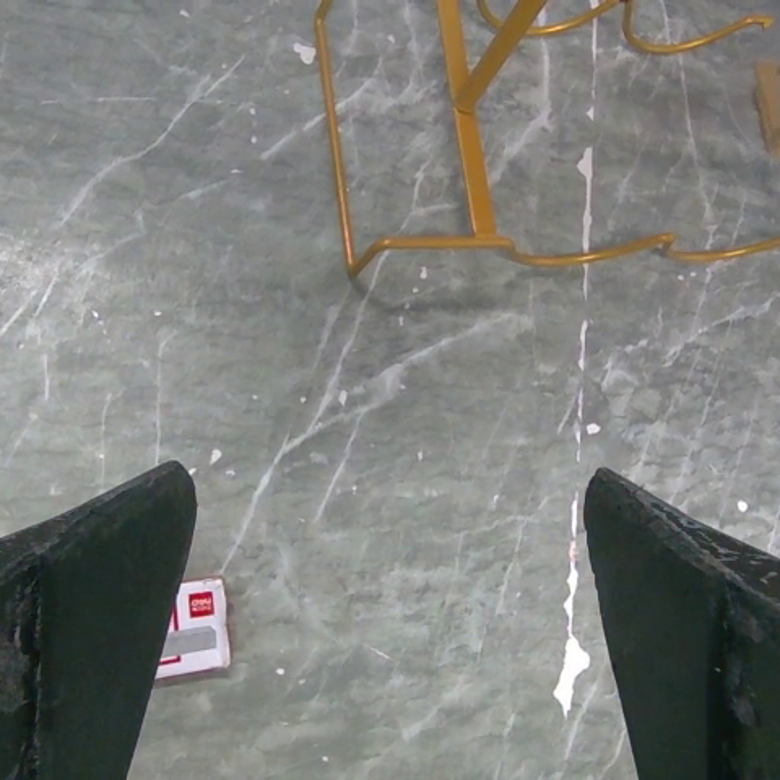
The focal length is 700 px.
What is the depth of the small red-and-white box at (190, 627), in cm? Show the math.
True size ≈ 3.6 cm
Opposite edges: (187, 582), (193, 671)
Size in the image = sqrt((193 - 187)^2 + (671 - 582)^2) = 89 px
Depth = focal length * true size / size in the image = 700 * 3.6 / 89 = 28.3 cm
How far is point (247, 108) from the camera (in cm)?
35.9
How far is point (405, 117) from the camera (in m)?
0.390
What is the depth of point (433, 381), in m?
0.366
